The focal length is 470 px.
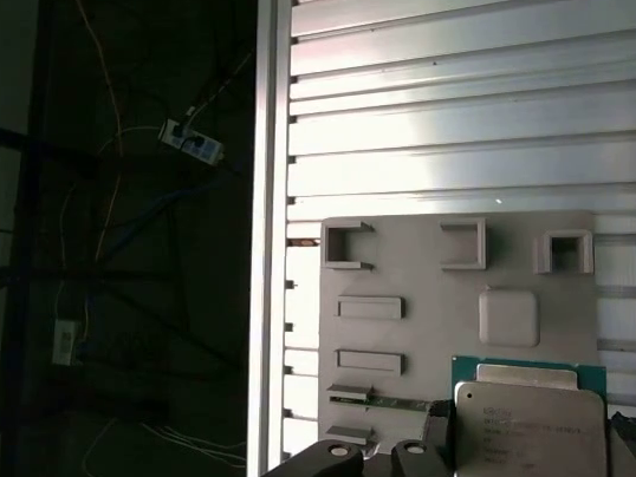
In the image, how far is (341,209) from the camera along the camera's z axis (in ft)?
1.337

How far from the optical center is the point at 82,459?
1429 mm

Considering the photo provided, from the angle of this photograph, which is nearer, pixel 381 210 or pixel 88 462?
pixel 381 210

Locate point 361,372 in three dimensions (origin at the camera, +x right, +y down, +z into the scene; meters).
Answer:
(0.035, 0.109, 0.379)

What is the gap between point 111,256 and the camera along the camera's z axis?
1.450m

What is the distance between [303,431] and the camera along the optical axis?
395 millimetres

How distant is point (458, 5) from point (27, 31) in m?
1.657

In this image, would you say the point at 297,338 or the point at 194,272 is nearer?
the point at 297,338

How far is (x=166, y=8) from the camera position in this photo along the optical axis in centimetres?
147.1

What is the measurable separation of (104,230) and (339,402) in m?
1.303

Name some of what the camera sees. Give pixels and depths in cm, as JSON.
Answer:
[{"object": "silvery square cpu", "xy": [527, 444], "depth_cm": 13.9}]

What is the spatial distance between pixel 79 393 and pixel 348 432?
138.4 cm

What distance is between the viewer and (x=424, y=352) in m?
0.371

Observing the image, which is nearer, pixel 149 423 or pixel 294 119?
pixel 294 119

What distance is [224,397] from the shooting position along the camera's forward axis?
4.261 ft

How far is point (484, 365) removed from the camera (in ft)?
0.528

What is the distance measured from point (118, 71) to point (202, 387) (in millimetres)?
1040

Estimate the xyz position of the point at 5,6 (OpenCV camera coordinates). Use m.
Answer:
(-0.996, -0.740, 1.455)
